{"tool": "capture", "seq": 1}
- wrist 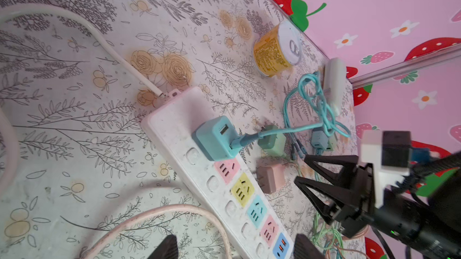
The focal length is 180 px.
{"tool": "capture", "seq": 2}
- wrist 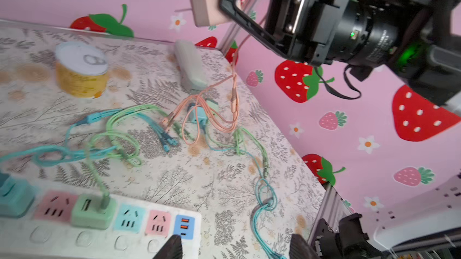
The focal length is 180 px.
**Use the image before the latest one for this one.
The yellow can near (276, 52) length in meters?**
0.107

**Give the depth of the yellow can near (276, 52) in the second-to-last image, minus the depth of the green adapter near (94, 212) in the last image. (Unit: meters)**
0.104

